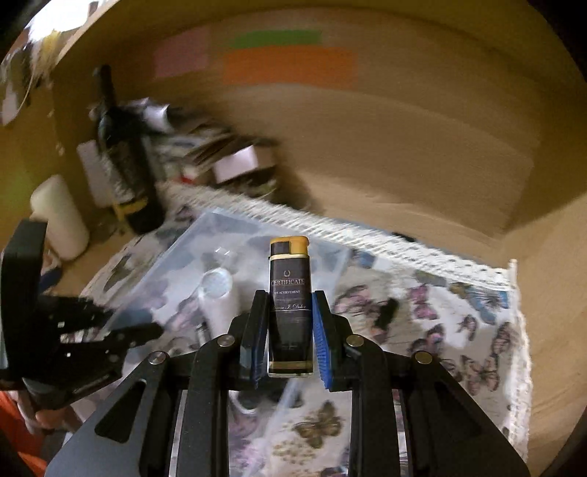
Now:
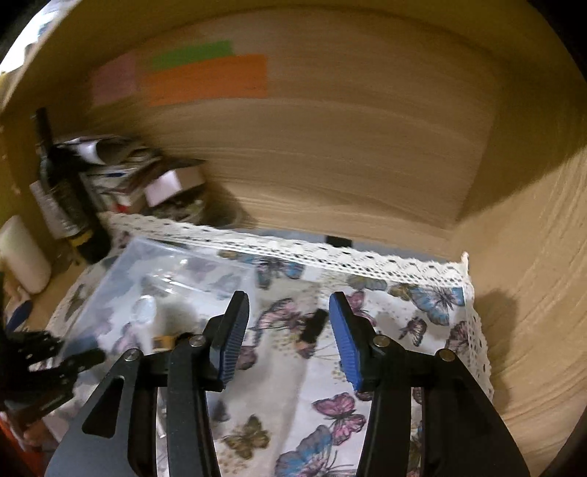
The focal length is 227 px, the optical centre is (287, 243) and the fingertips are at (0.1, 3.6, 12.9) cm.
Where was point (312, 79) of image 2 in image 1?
[393, 80]
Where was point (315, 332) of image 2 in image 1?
[387, 320]
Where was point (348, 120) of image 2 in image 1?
[423, 124]
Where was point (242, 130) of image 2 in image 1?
[323, 119]
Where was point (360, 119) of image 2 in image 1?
[433, 124]
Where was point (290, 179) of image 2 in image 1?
[364, 172]
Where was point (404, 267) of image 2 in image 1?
[462, 267]
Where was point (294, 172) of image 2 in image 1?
[370, 166]
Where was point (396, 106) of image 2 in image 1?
[463, 116]
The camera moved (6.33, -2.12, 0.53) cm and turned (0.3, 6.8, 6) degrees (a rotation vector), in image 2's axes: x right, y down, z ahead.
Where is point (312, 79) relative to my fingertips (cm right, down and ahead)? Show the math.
In image 1: (393, 80)
Lens distortion: too large to triangulate
Depth by eye ≈ 22.4 cm
Right of the camera ≈ 3.0 cm
Down from the camera ≈ -20.1 cm
Offset = (right, down, depth) - fingertips = (3.0, -20.1, 22.4) - (0.1, 3.6, 12.9) = (2.9, -23.7, 9.5) cm
Between the fingers? no
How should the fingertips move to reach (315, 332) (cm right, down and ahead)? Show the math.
In image 1: (387, 320)
Lens distortion: too large to triangulate
Depth by eye ≈ 23.5 cm
Right of the camera ≈ 3.0 cm
Down from the camera ≈ 9.8 cm
Offset = (right, down, depth) - fingertips = (3.0, 9.8, 23.5) - (0.1, 3.6, 12.9) = (2.9, 6.2, 10.6) cm
Between the fingers? no
